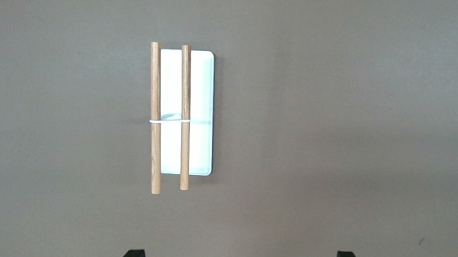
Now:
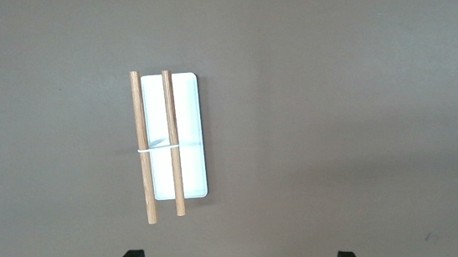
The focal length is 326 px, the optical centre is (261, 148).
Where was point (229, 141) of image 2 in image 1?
[239, 124]
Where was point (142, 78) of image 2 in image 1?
[162, 50]
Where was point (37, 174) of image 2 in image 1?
[47, 134]
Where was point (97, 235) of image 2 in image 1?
[98, 200]
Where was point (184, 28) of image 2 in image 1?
[208, 7]
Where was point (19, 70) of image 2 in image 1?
[41, 29]
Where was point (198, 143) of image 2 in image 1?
[208, 122]
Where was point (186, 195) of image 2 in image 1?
[190, 171]
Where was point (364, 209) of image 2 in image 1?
[362, 207]
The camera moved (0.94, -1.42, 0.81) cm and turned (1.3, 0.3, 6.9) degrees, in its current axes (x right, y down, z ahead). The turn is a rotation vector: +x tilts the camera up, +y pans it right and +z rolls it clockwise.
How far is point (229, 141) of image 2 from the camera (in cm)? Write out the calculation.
In image 1: (239, 124)
Lens distortion: small
Corrected for the turn = (239, 124) rotated by (-1.3, -0.3, -6.9) degrees = (235, 134)
Shift in y = 134 − 141 = -7 px, too small to triangulate
Depth ≈ 63.6 cm
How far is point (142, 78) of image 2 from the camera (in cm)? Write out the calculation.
In image 1: (162, 50)
Lens distortion: small
Corrected for the turn = (162, 50) rotated by (-1.3, -0.3, -6.9) degrees = (150, 70)
Shift in x = 150 − 142 = 8 px, too small to triangulate
Depth ≈ 60.7 cm
